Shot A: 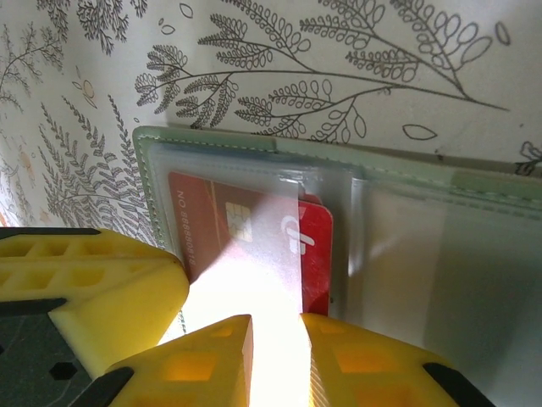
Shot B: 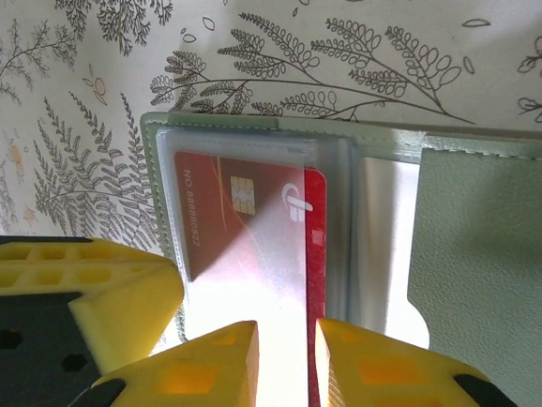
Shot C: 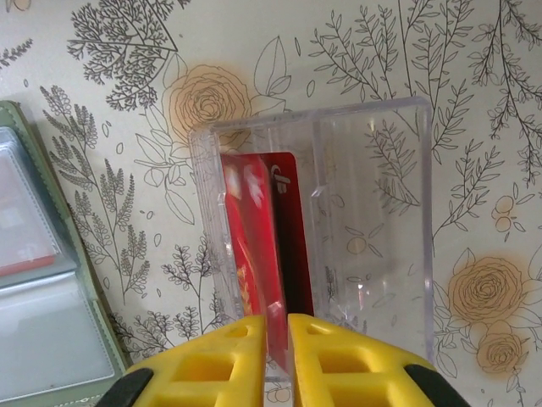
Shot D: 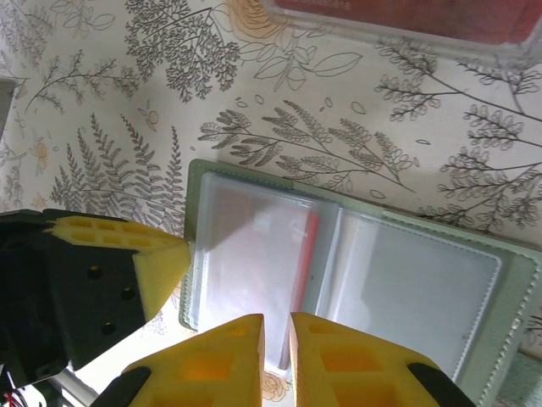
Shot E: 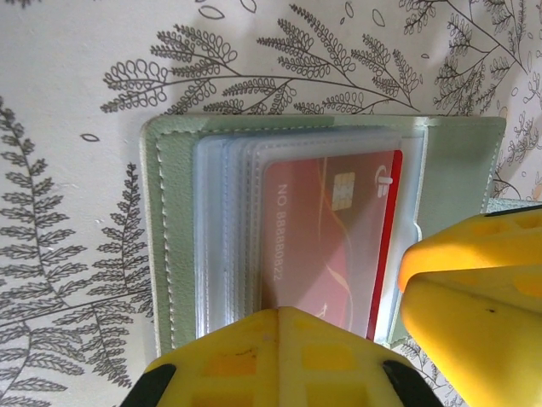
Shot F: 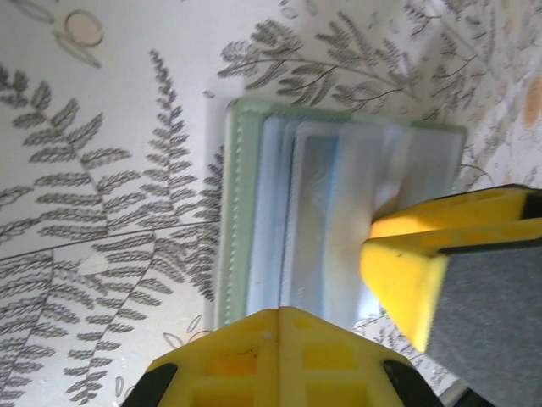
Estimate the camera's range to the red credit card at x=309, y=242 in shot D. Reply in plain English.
I'd estimate 0.146 meters.
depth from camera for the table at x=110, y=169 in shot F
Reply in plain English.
I'd say 0.085 meters.
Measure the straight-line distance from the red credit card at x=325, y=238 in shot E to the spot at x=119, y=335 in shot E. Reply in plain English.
About 0.062 meters apart.
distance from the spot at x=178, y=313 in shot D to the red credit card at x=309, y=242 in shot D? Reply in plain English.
It comes to 0.114 meters.
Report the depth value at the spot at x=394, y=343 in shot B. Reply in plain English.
Somewhere near 0.074 meters.
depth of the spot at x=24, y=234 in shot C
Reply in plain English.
It's roughly 0.151 meters from the lens.
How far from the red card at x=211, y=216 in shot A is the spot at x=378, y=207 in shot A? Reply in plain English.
About 0.051 meters.
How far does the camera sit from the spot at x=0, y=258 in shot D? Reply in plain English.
Roughly 0.119 meters from the viewpoint.
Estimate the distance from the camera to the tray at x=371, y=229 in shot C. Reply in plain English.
Roughly 0.168 meters from the viewpoint.
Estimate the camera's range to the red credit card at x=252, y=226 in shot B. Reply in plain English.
It's about 0.110 meters away.
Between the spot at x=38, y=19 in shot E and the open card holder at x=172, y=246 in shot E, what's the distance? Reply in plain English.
It's about 0.053 meters.
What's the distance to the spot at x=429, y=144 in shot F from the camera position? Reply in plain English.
The spot at x=429, y=144 in shot F sits about 0.174 meters away.
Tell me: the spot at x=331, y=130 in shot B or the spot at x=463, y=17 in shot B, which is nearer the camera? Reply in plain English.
It's the spot at x=463, y=17 in shot B.
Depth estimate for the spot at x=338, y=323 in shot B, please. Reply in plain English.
Looks like 0.086 meters.
